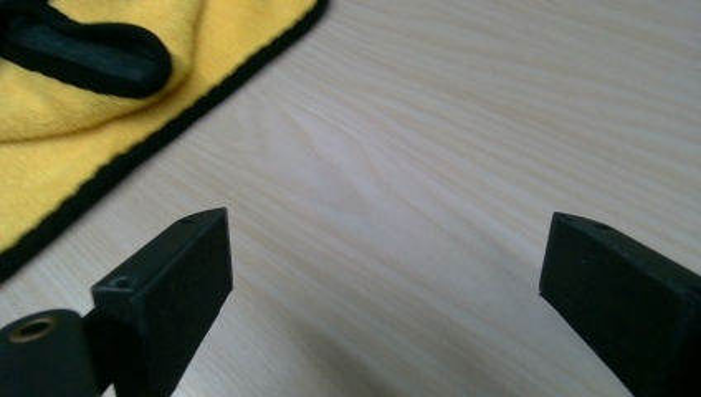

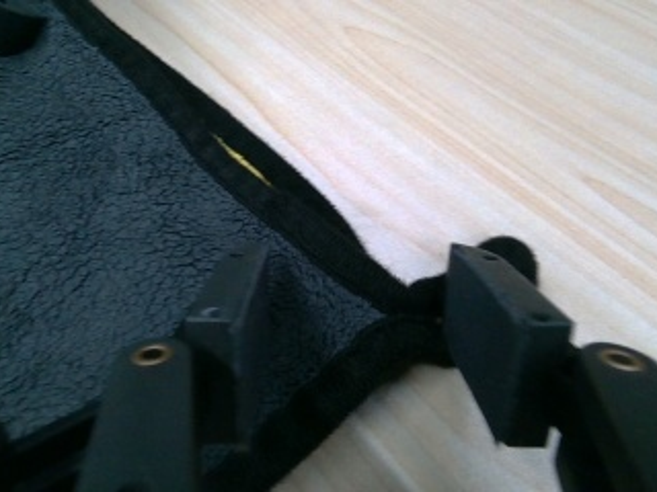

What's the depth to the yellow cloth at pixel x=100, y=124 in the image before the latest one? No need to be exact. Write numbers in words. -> eighteen centimetres
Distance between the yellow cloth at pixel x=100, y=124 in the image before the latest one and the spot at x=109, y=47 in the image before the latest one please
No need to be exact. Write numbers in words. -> five centimetres
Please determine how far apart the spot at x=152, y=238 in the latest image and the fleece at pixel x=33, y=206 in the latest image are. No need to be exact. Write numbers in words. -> three centimetres
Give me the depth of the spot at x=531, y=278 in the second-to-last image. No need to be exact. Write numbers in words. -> thirteen centimetres
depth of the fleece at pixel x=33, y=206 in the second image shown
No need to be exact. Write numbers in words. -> ten centimetres
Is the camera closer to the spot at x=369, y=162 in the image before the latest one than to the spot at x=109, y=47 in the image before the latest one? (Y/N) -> Y
